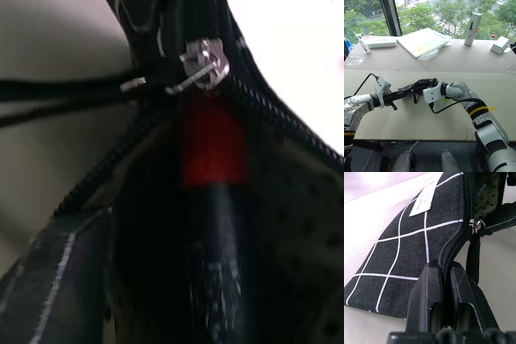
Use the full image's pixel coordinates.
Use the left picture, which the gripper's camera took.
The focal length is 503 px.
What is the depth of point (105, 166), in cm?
10.8
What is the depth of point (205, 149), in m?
0.107
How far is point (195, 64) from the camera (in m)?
0.108
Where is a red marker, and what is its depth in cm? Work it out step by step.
Pixel: (213, 150)
Opposite edges: (189, 283), (263, 276)
Apparent span = sqrt((263 - 189)**2 + (283 - 276)**2) = 74 px
Actual span ~ 1.6 cm
Distance from the camera = focal length * actual span / apparent span = 503 * 1.6 / 74 = 10.9 cm
